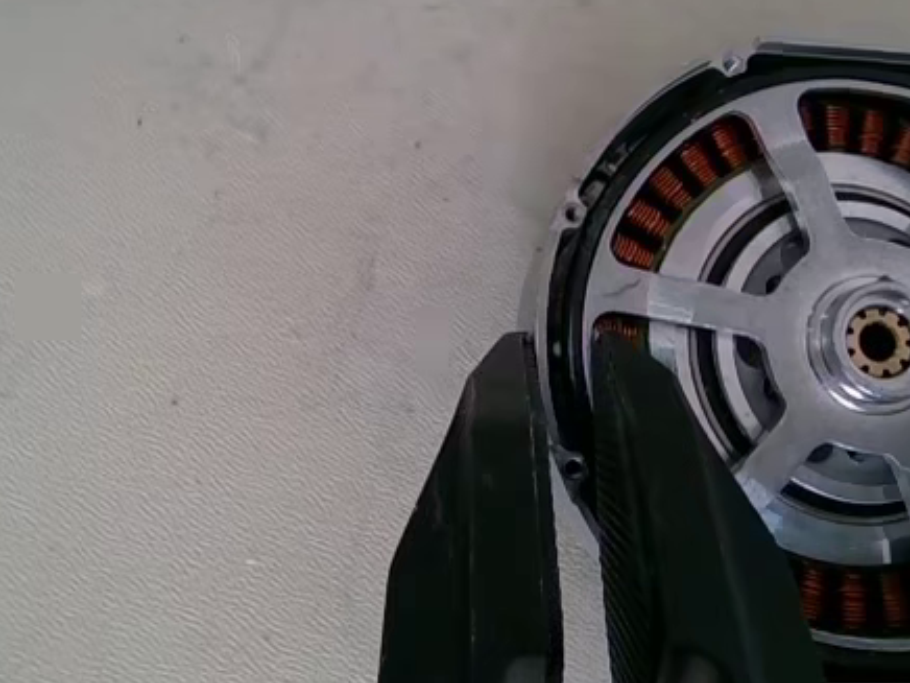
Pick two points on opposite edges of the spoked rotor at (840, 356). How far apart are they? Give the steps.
Physical size ≈ 7.6 cm
Edge pixels: (833, 658), (848, 54)
Size in the image = √((848 - 833)² + (658 - 54)²) = 604 px
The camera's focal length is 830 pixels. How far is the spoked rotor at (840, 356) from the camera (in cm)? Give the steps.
Depth = focal length × physical size / size in the image = 830 × 7.6 / 604 = 10.4 cm
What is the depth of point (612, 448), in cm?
8.0
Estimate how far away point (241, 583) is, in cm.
13.3
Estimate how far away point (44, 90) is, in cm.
15.7
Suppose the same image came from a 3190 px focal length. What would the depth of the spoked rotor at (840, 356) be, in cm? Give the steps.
Depth = focal length × physical size / size in the image = 3190 × 7.6 / 604 = 40.1 cm
